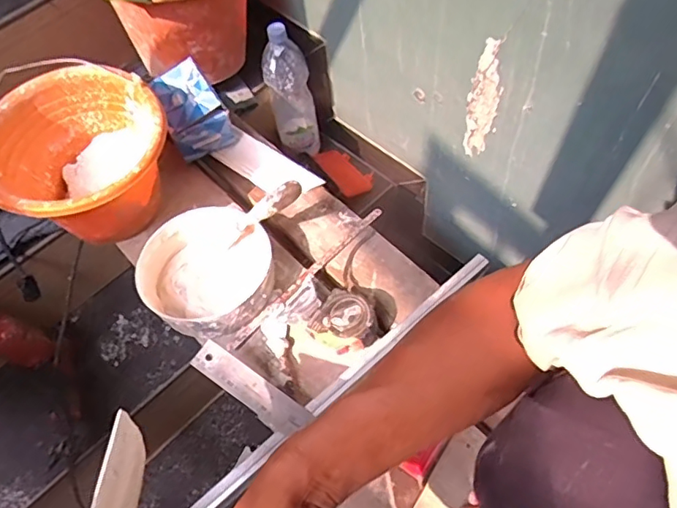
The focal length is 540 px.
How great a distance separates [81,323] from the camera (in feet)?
3.528

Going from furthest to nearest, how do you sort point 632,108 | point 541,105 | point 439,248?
point 439,248, point 541,105, point 632,108

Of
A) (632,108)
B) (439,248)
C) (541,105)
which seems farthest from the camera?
(439,248)

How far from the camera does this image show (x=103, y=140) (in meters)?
0.866

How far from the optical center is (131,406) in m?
1.014

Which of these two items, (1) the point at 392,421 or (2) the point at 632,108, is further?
(2) the point at 632,108

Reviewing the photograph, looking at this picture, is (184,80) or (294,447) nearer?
(294,447)

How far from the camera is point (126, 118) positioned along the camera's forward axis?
84.3 centimetres

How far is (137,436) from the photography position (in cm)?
48.1

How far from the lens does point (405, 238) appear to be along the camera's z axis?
130.0 cm

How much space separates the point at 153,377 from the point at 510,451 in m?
0.902

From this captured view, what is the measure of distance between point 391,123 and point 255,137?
0.891 ft

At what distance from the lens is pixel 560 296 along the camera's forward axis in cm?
29.8

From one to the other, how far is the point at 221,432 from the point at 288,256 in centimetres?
53.3

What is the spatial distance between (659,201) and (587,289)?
1.731ft

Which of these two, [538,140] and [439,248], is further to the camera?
[439,248]

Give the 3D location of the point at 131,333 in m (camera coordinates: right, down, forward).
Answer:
(-0.405, 0.156, 1.071)

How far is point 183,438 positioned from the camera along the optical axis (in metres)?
1.155

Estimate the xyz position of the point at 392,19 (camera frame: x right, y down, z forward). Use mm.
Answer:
(84, -365, 840)

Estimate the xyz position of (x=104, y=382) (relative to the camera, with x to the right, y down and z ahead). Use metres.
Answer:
(-0.439, 0.241, 1.030)

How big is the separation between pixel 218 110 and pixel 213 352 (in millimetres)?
386

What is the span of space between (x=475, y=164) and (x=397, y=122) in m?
0.178

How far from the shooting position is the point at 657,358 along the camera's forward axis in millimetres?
216
